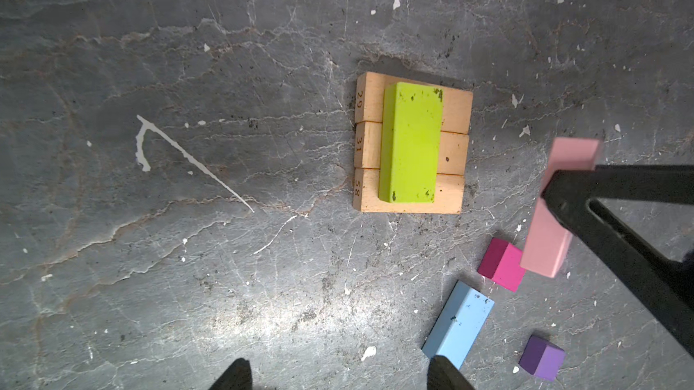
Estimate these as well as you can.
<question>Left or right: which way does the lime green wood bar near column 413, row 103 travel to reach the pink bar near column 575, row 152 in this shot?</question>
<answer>right</answer>
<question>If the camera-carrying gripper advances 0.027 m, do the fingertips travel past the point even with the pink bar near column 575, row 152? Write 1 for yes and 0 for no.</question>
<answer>0</answer>
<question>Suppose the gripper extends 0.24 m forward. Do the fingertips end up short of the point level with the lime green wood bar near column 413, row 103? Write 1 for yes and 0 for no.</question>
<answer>0</answer>
